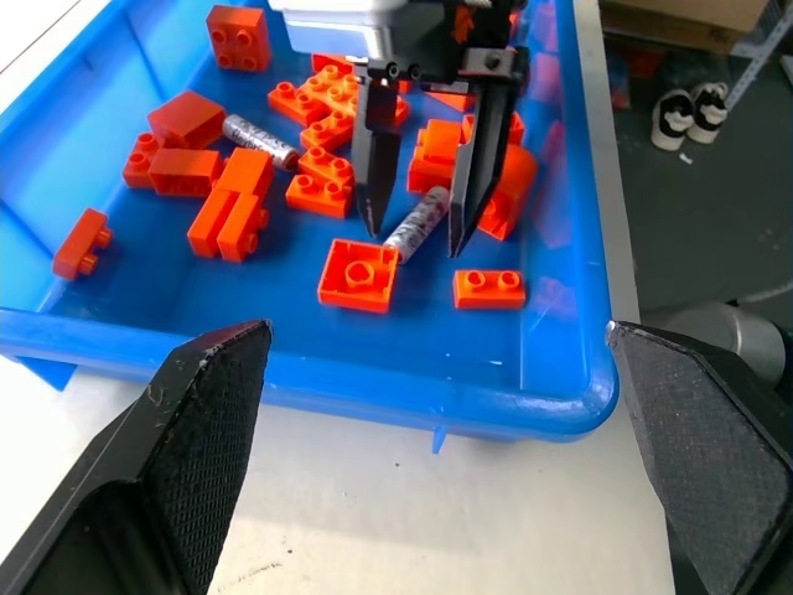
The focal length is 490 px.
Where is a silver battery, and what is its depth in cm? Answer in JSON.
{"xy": [243, 133], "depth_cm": 25.4}
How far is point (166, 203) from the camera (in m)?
0.24
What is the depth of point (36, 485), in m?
0.17
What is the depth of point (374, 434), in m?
0.19
